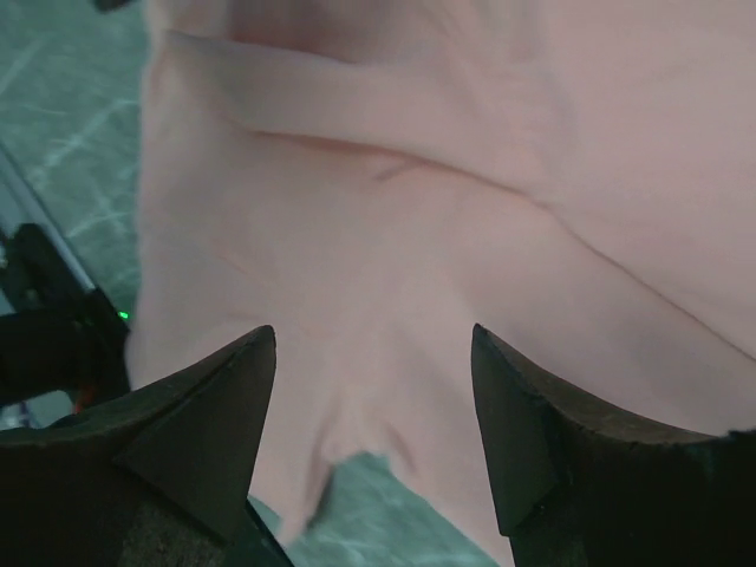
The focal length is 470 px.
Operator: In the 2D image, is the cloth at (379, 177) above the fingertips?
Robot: Yes.
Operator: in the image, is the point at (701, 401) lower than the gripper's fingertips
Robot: Yes.
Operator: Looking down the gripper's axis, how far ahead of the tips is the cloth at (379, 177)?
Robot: About 11.8 centimeters.
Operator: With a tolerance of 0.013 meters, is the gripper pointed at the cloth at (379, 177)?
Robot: no
